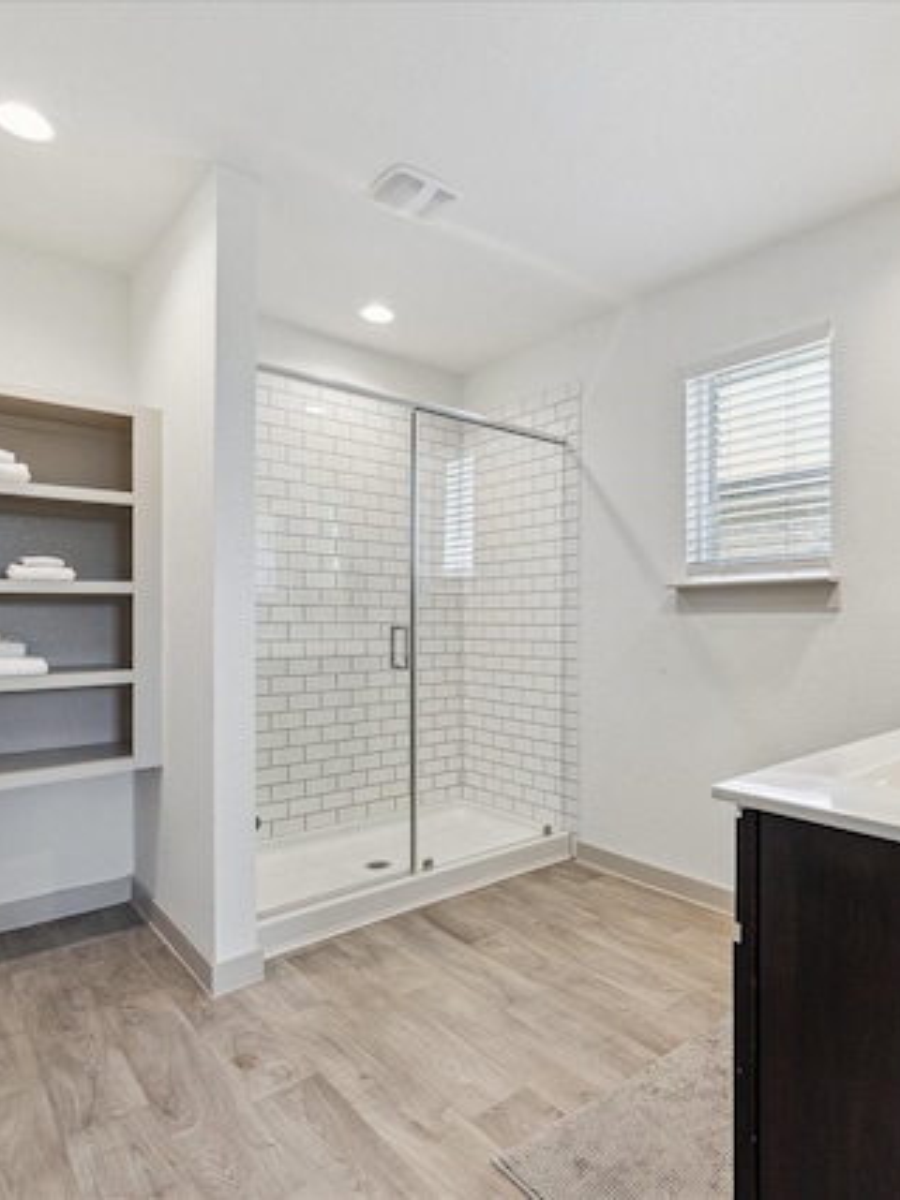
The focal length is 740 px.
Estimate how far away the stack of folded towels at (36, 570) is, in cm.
252.0
